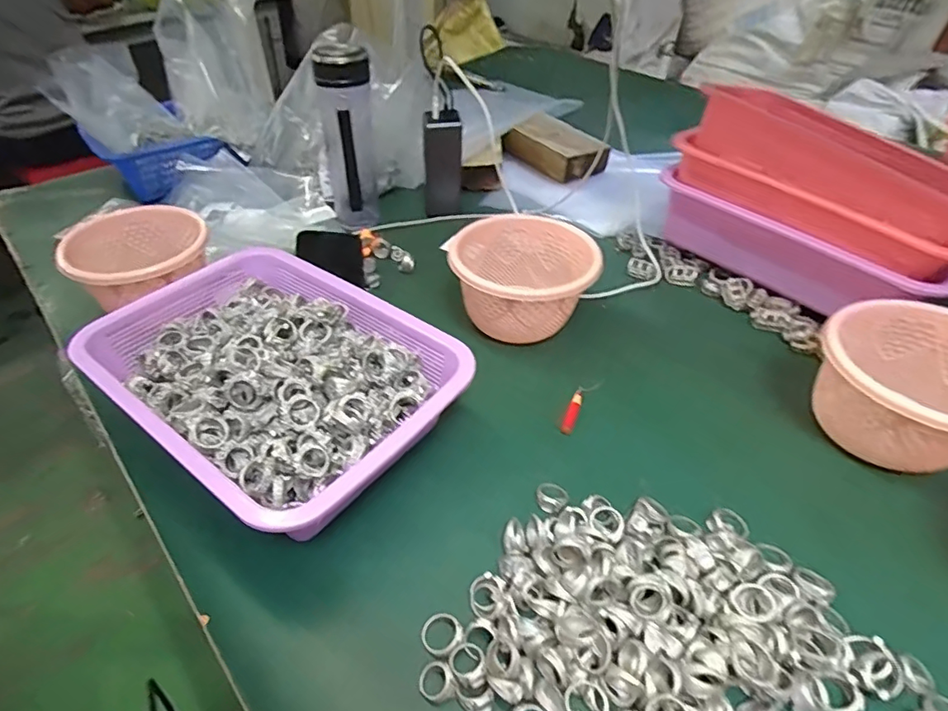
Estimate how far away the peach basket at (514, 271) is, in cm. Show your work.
Edges: (447, 262), (603, 262)
Real span: about 16.6 cm
Span in the image = 603 - 447 = 156 px
Focal length: about 530 px
Depth = focal length * real span / span in the image = 530 * 16.6 / 156 = 56.4 cm
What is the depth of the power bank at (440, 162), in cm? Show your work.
Edges: (442, 109), (442, 216)
Real span: about 14.6 cm
Span in the image = 216 - 109 = 107 px
Depth = focal length * real span / span in the image = 530 * 14.6 / 107 = 72.3 cm
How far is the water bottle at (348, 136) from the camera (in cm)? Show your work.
Edges: (338, 44), (358, 228)
Real span: about 23.5 cm
Span in the image = sqrt((358 - 338)^2 + (228 - 44)^2) = 185 px
Depth = focal length * real span / span in the image = 530 * 23.5 / 185 = 67.3 cm
